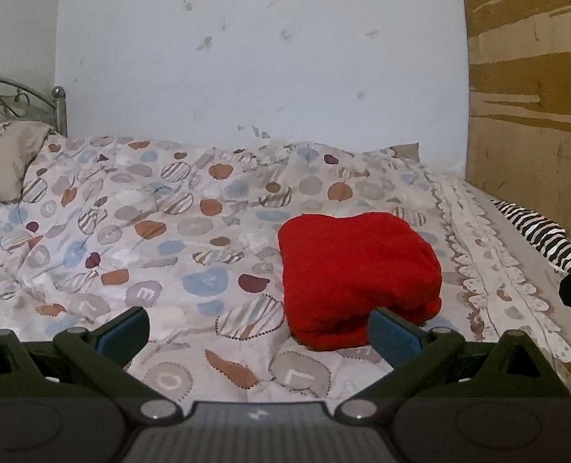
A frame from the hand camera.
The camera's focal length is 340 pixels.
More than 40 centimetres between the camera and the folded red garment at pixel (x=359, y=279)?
no

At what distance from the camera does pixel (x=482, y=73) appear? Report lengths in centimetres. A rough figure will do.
133

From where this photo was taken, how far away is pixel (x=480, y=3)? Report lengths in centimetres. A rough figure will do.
118

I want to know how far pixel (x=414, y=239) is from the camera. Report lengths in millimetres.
434

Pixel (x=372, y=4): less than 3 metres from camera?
yes

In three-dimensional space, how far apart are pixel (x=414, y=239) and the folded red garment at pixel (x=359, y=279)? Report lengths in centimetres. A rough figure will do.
15

